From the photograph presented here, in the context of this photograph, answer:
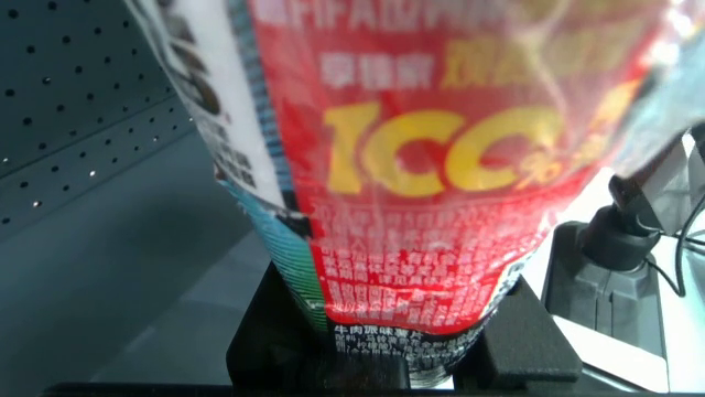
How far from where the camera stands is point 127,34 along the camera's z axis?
0.309 m

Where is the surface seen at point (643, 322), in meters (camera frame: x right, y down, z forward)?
(0.375, 0.153, 0.459)

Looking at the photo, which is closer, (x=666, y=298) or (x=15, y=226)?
(x=15, y=226)

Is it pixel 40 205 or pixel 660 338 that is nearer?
pixel 40 205

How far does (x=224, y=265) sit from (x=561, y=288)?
436mm

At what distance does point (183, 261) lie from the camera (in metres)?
0.328

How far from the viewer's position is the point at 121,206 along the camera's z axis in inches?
13.77

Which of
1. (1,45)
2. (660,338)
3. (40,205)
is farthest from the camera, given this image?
(660,338)

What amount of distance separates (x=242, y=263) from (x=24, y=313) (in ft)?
0.536

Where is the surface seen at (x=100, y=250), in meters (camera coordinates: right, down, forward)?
(-0.224, 0.042, 0.316)

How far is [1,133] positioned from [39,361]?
0.555 feet

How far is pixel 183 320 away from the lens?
0.958 feet

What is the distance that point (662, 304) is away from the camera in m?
0.481

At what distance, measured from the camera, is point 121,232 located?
1.091ft

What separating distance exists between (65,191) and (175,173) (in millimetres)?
98

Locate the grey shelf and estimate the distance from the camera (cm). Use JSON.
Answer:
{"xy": [99, 254], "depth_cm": 31.4}

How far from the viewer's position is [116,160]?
0.364m

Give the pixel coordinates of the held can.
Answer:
[442,199]

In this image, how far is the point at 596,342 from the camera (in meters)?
0.433
